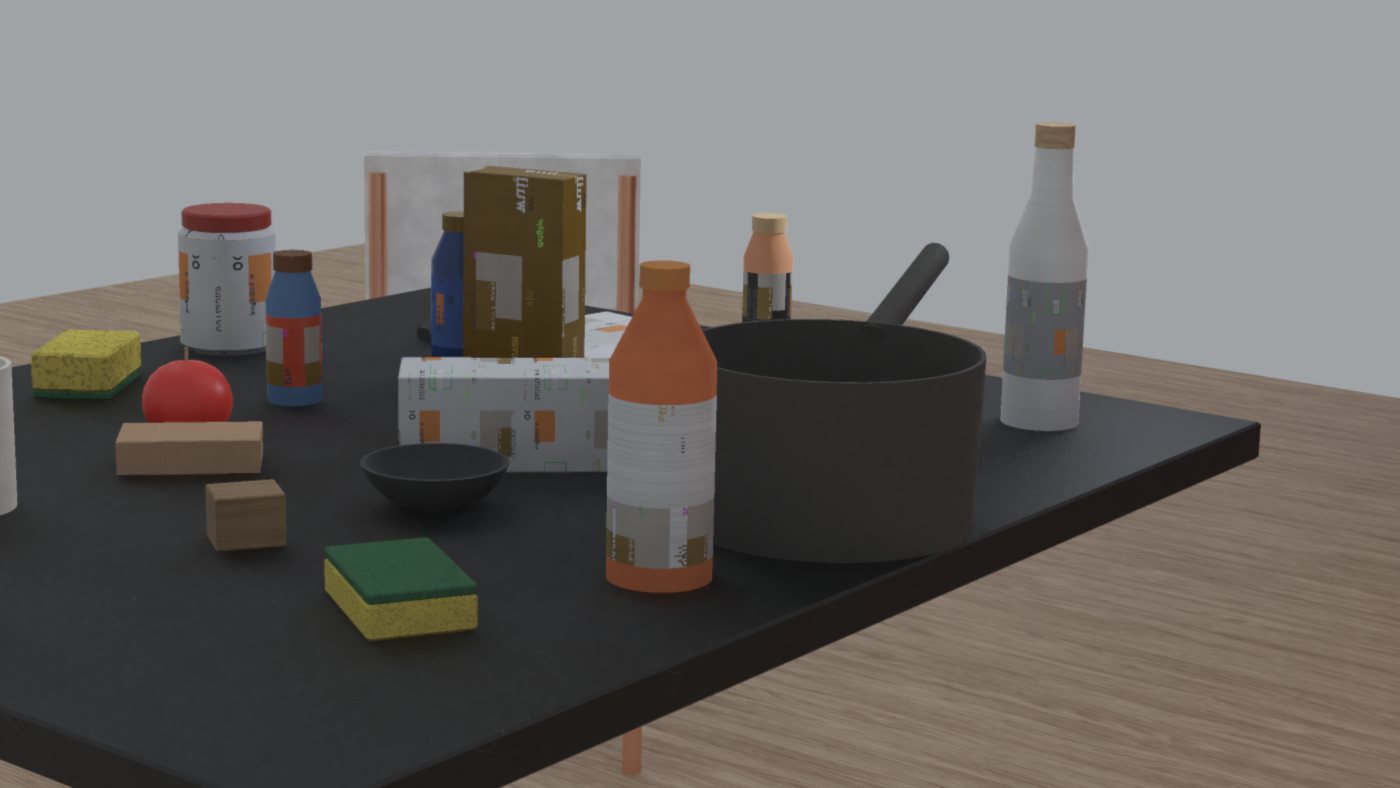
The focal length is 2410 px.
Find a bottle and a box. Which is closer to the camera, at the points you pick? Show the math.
Bottle: at (661, 441), depth ≈ 140.9 cm
Box: at (523, 263), depth ≈ 190.4 cm
Depths: 140.9 < 190.4
Closer: bottle
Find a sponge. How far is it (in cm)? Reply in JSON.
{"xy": [86, 364], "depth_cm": 186.8}
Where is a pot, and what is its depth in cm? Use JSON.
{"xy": [847, 437], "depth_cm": 147.6}
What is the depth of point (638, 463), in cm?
141.4
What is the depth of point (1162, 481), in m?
1.763
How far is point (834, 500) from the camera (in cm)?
148.6
